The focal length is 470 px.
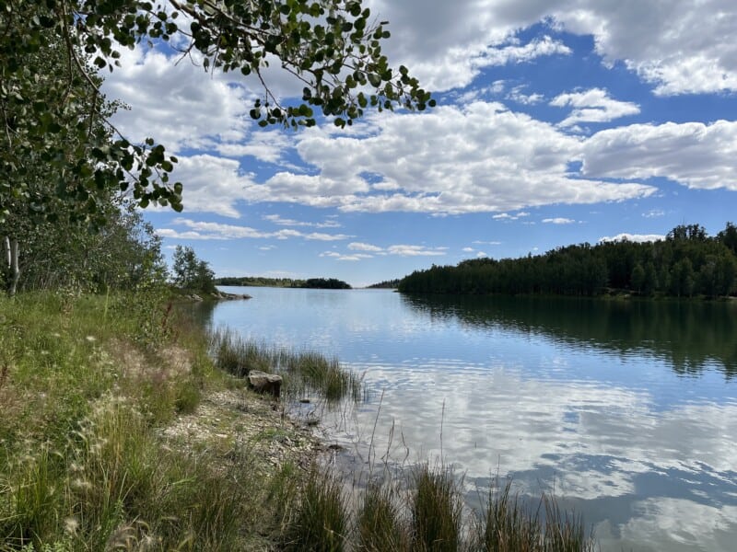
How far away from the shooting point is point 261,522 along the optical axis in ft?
20.9

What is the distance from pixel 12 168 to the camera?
12.4 feet

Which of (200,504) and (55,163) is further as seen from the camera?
(200,504)

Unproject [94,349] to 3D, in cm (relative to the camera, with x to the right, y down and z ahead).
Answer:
(-557, 149, 959)

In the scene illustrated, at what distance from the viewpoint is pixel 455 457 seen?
11594 mm

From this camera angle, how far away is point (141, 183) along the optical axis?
3283 mm

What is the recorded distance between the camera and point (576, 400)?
61.7 ft

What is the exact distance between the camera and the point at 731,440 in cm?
1425

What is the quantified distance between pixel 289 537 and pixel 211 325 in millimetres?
39632

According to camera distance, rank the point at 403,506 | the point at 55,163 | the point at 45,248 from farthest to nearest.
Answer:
the point at 45,248, the point at 403,506, the point at 55,163

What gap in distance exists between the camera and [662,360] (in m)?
29.3

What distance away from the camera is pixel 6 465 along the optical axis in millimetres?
4754

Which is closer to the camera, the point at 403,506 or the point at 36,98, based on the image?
the point at 36,98

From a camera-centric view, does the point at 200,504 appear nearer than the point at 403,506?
Yes

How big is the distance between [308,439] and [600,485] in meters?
6.85

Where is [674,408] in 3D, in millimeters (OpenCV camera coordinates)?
(11659, 5067, 17953)

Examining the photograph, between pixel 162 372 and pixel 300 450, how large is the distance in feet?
13.1

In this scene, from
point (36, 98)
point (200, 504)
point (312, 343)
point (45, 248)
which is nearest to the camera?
point (36, 98)

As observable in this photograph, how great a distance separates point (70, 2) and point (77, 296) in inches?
585

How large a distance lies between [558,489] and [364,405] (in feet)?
26.6

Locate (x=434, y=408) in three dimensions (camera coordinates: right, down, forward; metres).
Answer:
(2.29, 4.63, 16.42)

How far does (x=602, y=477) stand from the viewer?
1095cm

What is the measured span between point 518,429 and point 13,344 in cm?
1313
